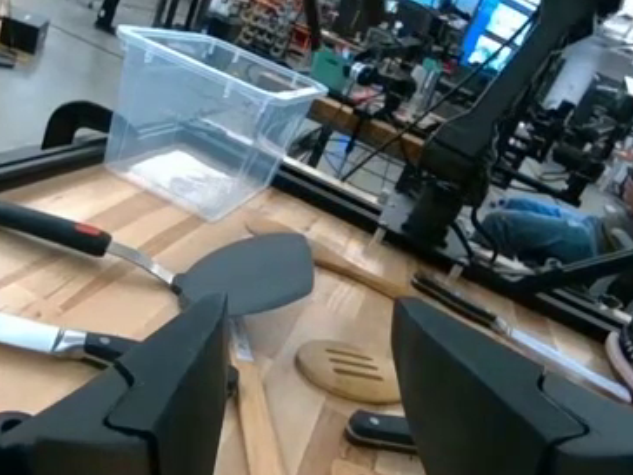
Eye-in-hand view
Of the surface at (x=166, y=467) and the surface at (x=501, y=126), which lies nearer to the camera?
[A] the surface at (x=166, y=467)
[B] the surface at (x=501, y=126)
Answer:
[A]
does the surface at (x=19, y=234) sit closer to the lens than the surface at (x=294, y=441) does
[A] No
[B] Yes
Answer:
[A]
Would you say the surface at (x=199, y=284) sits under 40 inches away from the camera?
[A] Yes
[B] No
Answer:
[A]
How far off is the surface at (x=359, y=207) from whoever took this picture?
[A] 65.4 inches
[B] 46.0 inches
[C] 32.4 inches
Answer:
[C]
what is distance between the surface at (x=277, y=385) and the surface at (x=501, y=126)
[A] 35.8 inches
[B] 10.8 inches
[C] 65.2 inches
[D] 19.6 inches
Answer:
[D]
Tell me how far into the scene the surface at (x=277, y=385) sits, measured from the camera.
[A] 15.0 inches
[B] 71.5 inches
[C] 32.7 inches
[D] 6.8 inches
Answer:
[A]
